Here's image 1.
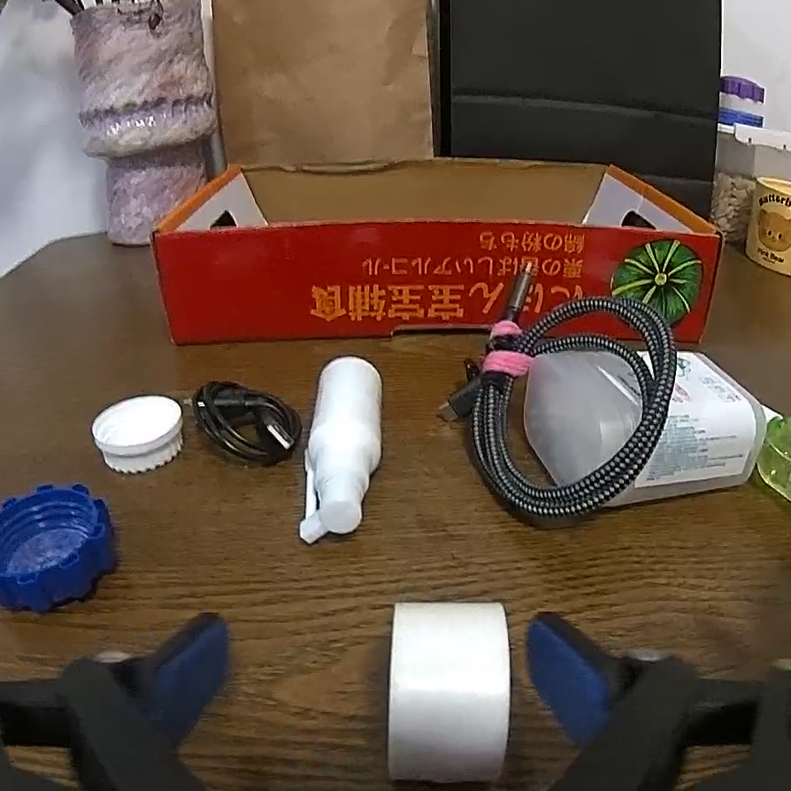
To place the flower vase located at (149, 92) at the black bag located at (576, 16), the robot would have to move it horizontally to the right in the image.
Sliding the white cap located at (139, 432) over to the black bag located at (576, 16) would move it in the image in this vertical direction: up.
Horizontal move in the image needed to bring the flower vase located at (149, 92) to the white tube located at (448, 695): right.
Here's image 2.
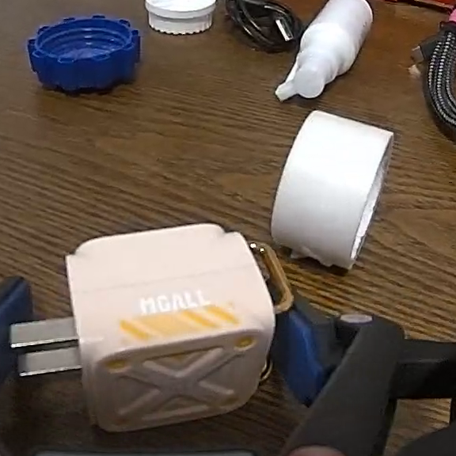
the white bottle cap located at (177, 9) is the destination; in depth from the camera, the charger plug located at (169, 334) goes farther
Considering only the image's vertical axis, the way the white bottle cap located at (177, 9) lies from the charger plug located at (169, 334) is up.
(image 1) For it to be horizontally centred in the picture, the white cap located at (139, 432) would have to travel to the right.
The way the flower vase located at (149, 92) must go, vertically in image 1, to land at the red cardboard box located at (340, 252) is down.
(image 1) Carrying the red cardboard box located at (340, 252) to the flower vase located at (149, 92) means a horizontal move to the left in the frame.
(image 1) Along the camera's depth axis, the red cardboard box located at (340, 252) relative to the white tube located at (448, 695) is farther.
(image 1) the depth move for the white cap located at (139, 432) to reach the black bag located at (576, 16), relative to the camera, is farther
